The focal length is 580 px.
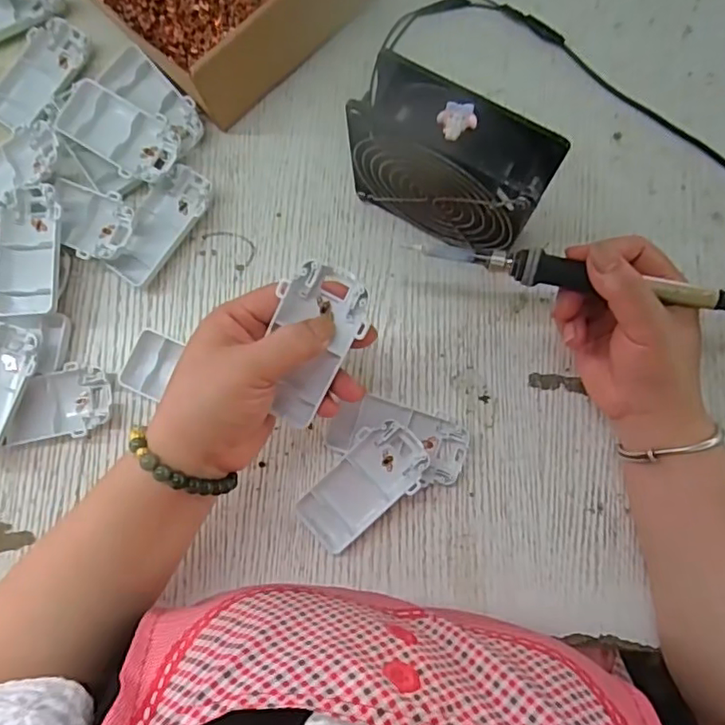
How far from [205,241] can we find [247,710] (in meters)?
0.315

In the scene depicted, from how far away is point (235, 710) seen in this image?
22.1 centimetres

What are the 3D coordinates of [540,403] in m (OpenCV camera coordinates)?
(0.124, 0.029, 0.401)

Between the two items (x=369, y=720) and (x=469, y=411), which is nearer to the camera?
(x=369, y=720)

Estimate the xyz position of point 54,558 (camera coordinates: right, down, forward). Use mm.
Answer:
(-163, 104, 304)

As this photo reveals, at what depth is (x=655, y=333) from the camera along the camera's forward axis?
1.072 feet

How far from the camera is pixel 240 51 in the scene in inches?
15.21

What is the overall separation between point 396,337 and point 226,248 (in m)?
0.143

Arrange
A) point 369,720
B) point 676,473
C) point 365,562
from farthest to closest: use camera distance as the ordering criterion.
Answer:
point 365,562 > point 676,473 > point 369,720

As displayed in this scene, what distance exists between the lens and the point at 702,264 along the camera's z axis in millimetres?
402

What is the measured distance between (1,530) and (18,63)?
35.2 centimetres

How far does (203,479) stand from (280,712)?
125 millimetres

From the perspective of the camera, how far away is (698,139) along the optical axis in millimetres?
411

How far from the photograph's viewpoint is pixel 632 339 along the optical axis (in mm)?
327

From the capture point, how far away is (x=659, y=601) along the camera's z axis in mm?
361

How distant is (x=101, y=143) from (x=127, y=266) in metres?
0.093

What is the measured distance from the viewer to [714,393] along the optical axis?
394 mm

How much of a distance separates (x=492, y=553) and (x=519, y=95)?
1.084 ft

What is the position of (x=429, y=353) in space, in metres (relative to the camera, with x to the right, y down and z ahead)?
(0.048, -0.007, 0.411)

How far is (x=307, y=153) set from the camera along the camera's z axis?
43.4cm

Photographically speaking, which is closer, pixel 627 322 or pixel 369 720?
pixel 369 720

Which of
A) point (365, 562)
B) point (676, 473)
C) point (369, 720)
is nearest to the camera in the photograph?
point (369, 720)

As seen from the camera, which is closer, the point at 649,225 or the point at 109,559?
the point at 109,559
